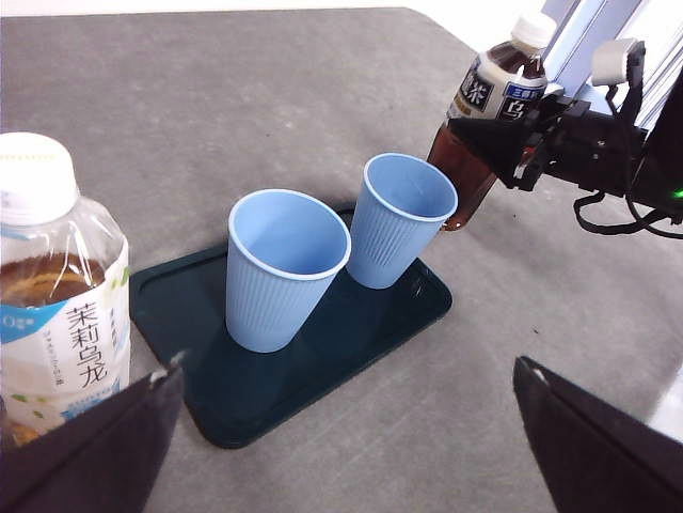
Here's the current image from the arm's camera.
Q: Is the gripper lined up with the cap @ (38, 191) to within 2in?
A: No
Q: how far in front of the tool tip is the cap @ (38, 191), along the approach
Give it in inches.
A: 2.1in
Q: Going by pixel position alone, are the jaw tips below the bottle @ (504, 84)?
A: Yes
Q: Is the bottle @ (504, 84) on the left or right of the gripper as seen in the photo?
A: Right
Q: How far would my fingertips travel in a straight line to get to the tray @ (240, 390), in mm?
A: 257mm
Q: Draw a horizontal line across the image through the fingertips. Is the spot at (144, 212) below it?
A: No
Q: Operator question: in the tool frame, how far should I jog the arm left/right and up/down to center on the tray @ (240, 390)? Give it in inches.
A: 3.2in left, 5.7in down
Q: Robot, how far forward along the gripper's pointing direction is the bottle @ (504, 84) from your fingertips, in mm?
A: 347mm
